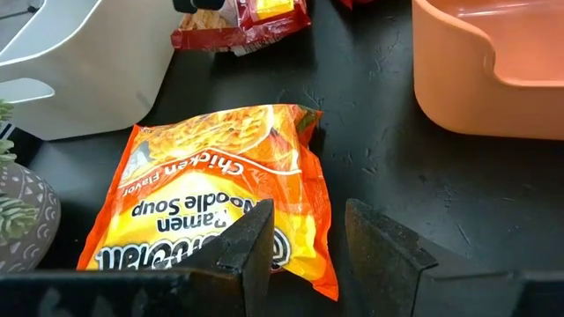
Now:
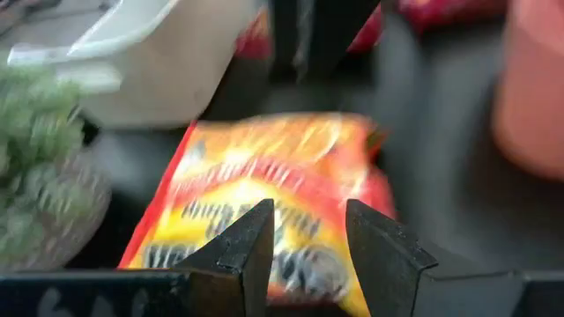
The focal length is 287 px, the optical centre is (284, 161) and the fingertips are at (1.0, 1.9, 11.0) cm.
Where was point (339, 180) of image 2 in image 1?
[277, 163]
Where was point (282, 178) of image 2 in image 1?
[224, 168]
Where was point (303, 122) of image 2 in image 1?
[241, 112]
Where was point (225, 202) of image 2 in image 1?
[172, 197]
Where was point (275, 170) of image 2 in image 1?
[217, 161]
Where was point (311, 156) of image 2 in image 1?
[250, 144]
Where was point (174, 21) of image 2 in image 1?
[100, 23]
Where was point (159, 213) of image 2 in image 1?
[111, 217]
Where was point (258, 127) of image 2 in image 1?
[199, 121]
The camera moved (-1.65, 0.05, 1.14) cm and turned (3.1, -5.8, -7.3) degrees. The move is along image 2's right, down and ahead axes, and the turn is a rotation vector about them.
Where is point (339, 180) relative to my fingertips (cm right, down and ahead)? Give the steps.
In image 1: (277, 163)
Lens distortion: small
With the camera's turn undone = (277, 163) rotated by (-3.1, 5.8, 7.3) degrees = (305, 179)
Disparity in x = 305 - 339 = -34 px
Pixels from centre = 305 - 284 = 21 px
Depth = (focal length · move right - pixels from centre · move ahead) / disparity = (287 · (-1.65) - 21 · 1.14) / (-34) = (-473.55 - 23.94) / (-34) = -497.49 / (-34) = 14.6 cm
Right of the camera = (x - centre x) · depth / focal length = (339 - 284) · 14.6 / 287 = 2.8 cm
Down from the camera = (y - centre y) · depth / focal length = (180 - 161) · 14.6 / 287 = 1.0 cm
Offset = (right, down, depth) - fingertips = (2.8, 1.0, 14.6) - (1.0, 1.9, 11.0) = (1.8, -0.9, 3.6) cm
Between the fingers? no
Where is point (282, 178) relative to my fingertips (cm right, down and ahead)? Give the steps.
In image 1: (224, 168)
Lens distortion: small
With the camera's turn undone = (224, 168) rotated by (-3.1, 5.8, 7.3) degrees = (252, 178)
Disparity in x = 252 - 282 = -30 px
Pixels from centre = 252 - 284 = -32 px
Depth = (focal length · move right - pixels from centre · move ahead) / disparity = (287 · (-1.65) - (-32) · 1.14) / (-30) = (-473.55 - (-36.48)) / (-30) = -437.07 / (-30) = 14.6 cm
Right of the camera = (x - centre x) · depth / focal length = (282 - 284) · 14.6 / 287 = -0.1 cm
Down from the camera = (y - centre y) · depth / focal length = (178 - 161) · 14.6 / 287 = 0.9 cm
Offset = (right, down, depth) - fingertips = (-0.1, 0.9, 14.6) - (1.0, 1.9, 11.0) = (-1.1, -1.0, 3.6) cm
Between the fingers? no
